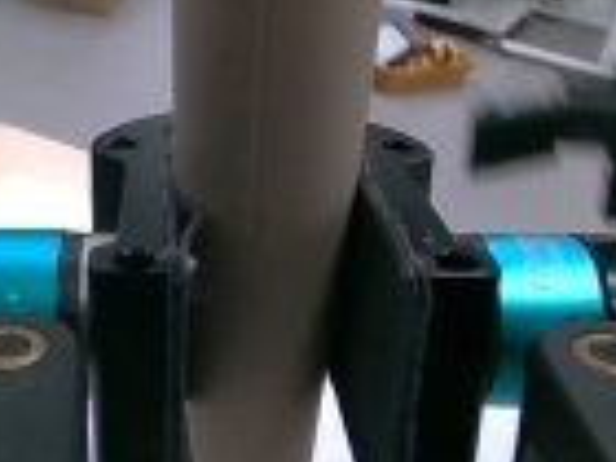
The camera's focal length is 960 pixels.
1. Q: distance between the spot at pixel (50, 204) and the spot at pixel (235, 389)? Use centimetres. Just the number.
58.4
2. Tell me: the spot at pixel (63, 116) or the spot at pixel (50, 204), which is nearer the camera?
spot at pixel (50, 204)
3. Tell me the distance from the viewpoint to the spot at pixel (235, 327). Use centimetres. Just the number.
9.6
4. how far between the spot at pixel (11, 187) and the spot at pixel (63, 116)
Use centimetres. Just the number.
164.9
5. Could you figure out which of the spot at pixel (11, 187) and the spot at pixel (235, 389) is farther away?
spot at pixel (11, 187)
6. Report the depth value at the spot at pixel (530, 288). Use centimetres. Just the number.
8.5
